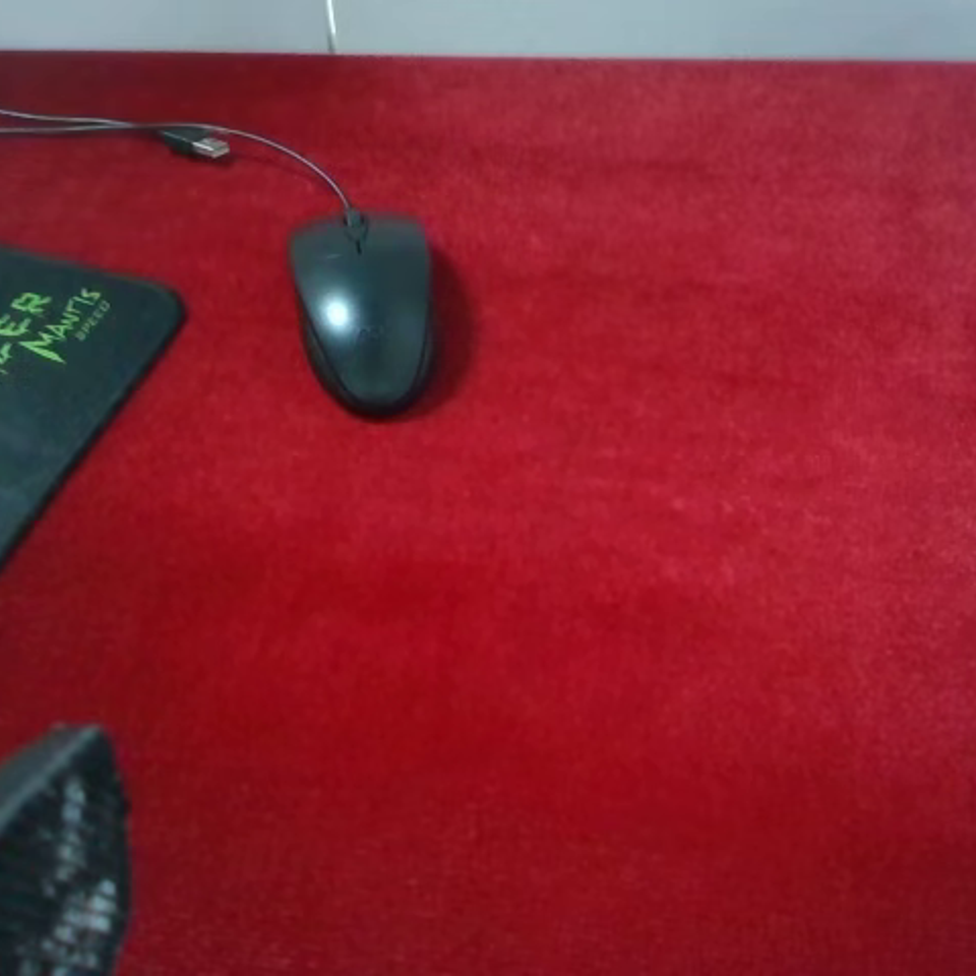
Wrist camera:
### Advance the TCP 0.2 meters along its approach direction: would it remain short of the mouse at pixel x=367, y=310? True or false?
True.

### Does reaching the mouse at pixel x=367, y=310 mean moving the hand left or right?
Left.

